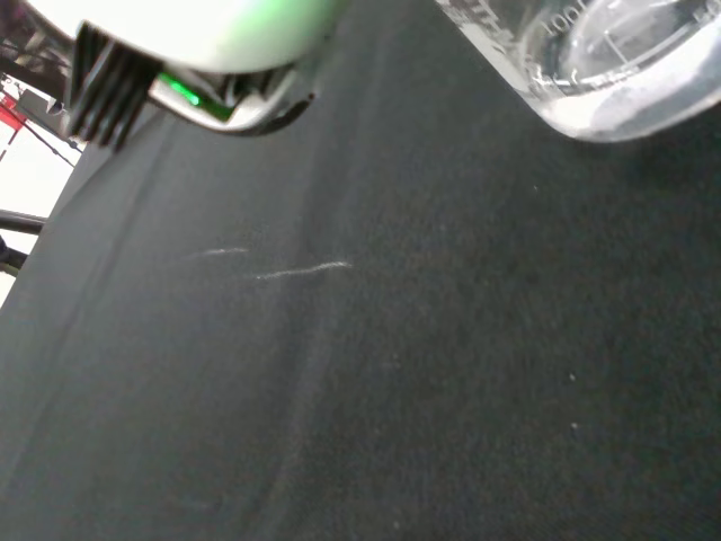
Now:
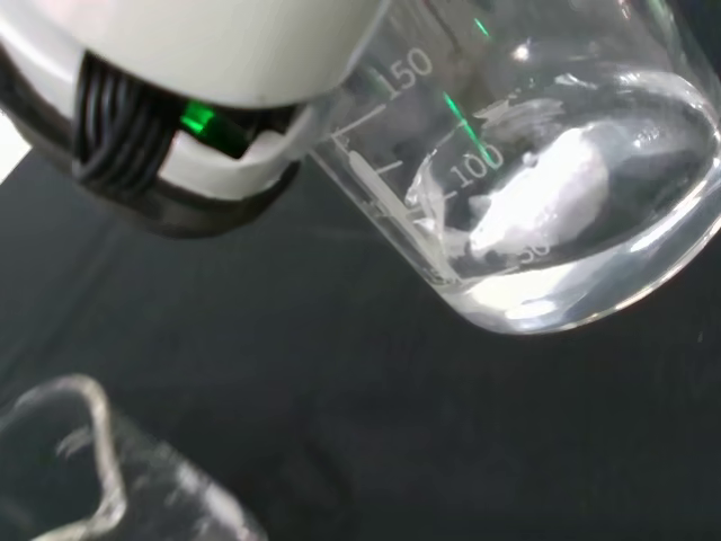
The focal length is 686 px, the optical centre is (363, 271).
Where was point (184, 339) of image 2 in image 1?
[106, 500]
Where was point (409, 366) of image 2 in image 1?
[379, 520]
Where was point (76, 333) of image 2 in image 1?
[17, 502]
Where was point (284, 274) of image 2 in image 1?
[215, 365]
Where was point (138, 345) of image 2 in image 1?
[64, 515]
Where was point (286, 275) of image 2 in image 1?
[217, 367]
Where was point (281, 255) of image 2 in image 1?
[213, 334]
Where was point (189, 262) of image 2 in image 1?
[123, 370]
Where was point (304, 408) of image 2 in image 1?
out of view
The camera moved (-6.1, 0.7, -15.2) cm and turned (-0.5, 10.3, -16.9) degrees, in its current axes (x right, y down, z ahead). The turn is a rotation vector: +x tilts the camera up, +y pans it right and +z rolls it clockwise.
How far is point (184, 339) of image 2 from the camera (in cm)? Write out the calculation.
In image 1: (106, 500)
Lens distortion: small
With the camera's turn undone = (106, 500) rotated by (0.5, -10.3, 16.9) degrees = (-107, 404)
Disparity in x = -107 - 184 = -291 px
Pixels from centre = -107 - 363 = -470 px
Depth = (focal length * move right - pixels from centre * move ahead) / disparity = (686 * (-6.1) - (-470) * (-15.2)) / (-291) = (-4184.6 - 7144) / (-291) = -11328.6 / (-291) = 38.9 cm
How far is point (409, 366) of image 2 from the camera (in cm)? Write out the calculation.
In image 1: (379, 520)
Lens distortion: small
With the camera's turn undone = (379, 520) rotated by (0.5, -10.3, 16.9) degrees = (183, 494)
Disparity in x = 183 - 409 = -226 px
Pixels from centre = 183 - 363 = -180 px
Depth = (focal length * move right - pixels from centre * move ahead) / disparity = (686 * (-6.1) - (-180) * (-15.2)) / (-226) = (-4184.6 - 2736) / (-226) = -6920.6 / (-226) = 30.6 cm
